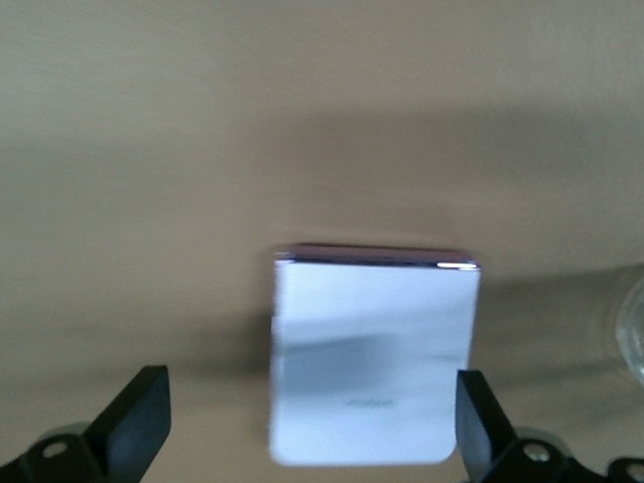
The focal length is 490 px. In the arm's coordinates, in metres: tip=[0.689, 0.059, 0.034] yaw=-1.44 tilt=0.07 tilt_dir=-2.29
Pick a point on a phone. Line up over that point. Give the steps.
Phone: pixel (372, 360)
Where the gripper would land: (318, 343)
Error right in the image ≈ 0.021 m
Error up in the image ≈ -0.008 m
Image right, in the arm's axes = (cos(yaw), sin(yaw)) = (cos(-1.44), sin(-1.44)) = (0.130, -0.991)
Image up, in the arm's axes = (-sin(yaw), cos(yaw)) = (0.991, 0.130)
Move = error right × image right + error up × image up = 0.021 × (0.130, -0.991) + (-0.008) × (0.991, 0.130) = (-0.005, -0.022) m
New position = tip + move = (0.689, 0.059) + (-0.005, -0.022) = (0.684, 0.037) m
Length of the move = √((-0.005)² + (-0.022)²) = 0.023 m
Lined up before moving (within 0.02 m)? 0.023 ≥ 0.02, so no
